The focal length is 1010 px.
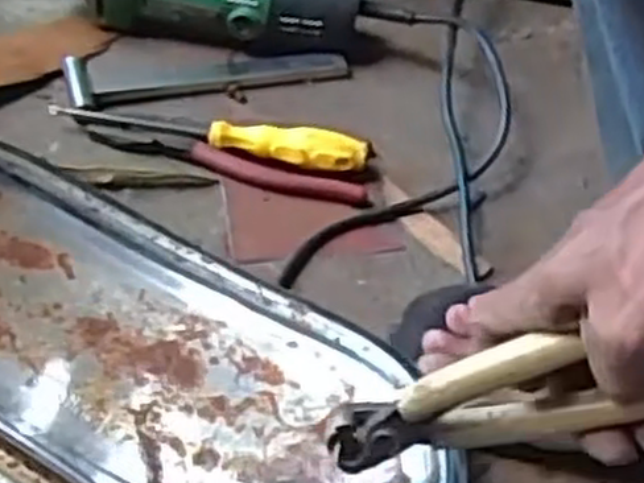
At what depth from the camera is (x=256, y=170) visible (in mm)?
688

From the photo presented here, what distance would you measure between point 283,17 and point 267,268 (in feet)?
0.719

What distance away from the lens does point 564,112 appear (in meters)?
0.782

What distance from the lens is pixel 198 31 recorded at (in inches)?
30.41

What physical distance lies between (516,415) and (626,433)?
0.141ft

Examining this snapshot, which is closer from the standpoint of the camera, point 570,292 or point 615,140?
point 570,292

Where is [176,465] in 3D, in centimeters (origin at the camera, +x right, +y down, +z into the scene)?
(-7.9, 12.1, 53.6)

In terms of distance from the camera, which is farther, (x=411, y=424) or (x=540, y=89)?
(x=540, y=89)

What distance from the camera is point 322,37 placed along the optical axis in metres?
0.771

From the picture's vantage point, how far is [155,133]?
2.276 ft

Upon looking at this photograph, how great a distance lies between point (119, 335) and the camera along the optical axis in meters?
0.582

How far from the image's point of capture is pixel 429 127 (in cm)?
74.6

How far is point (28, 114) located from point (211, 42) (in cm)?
15.8

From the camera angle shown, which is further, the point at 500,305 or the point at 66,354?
the point at 66,354

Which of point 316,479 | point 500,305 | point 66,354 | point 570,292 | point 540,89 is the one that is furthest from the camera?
point 540,89

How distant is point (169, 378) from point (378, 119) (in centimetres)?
27.4

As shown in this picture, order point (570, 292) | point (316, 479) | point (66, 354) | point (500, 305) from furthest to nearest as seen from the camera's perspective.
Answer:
point (66, 354) > point (316, 479) > point (500, 305) > point (570, 292)

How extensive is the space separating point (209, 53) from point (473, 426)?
43.0 cm

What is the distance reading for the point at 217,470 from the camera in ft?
1.752

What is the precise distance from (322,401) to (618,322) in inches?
8.62

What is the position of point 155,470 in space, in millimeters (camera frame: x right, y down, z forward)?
(-90, 124, 534)

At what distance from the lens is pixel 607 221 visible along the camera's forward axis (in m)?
0.375

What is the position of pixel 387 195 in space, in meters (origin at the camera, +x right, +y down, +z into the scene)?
(0.043, -0.031, 0.698)
